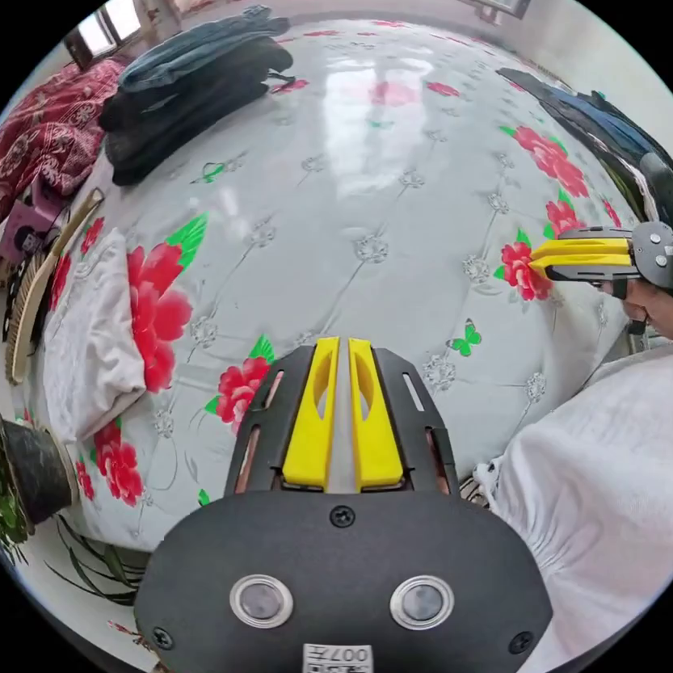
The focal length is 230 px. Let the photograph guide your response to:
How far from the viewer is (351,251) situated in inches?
9.09

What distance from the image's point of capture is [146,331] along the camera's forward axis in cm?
23.5

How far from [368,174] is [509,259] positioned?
0.206 meters

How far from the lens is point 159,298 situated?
239mm

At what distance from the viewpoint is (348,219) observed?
0.237m

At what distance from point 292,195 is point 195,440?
1.007ft

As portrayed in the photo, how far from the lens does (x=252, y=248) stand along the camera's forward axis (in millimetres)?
238

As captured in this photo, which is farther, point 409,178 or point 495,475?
point 409,178

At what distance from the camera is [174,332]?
9.11 inches

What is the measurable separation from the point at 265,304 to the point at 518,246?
0.317 metres

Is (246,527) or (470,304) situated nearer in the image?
(246,527)

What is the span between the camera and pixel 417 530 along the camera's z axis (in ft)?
0.135

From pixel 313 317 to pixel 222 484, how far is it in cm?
20.9

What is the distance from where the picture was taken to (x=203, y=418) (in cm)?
21.5

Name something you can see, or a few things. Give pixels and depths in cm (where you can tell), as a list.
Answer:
- bed (377,188): 24.2 cm
- folded white cloth (90,342)

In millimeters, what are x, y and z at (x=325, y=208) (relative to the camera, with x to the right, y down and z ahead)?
(-15, -149, 241)

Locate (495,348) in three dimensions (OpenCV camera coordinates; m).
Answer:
(0.167, 0.012, 0.203)
